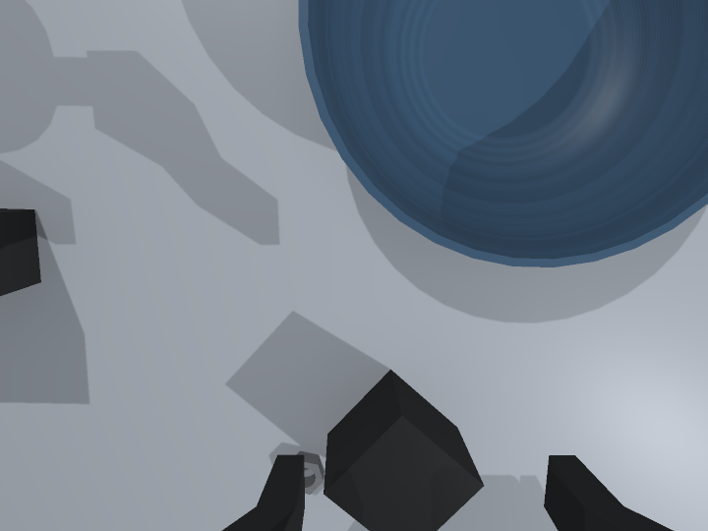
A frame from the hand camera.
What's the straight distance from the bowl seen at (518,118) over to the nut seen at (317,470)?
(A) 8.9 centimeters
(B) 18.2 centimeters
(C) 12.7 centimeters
B
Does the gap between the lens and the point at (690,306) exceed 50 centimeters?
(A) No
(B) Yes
A
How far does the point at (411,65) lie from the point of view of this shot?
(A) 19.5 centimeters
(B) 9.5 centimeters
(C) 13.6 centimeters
A
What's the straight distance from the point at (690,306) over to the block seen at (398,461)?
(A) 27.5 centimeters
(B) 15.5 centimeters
B
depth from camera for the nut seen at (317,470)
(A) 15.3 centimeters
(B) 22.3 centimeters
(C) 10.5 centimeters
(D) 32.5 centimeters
B
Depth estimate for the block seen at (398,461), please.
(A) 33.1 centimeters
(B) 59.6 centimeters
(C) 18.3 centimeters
C
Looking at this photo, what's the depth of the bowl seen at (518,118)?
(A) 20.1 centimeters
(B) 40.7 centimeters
A
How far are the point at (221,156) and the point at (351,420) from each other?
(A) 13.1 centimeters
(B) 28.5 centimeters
A
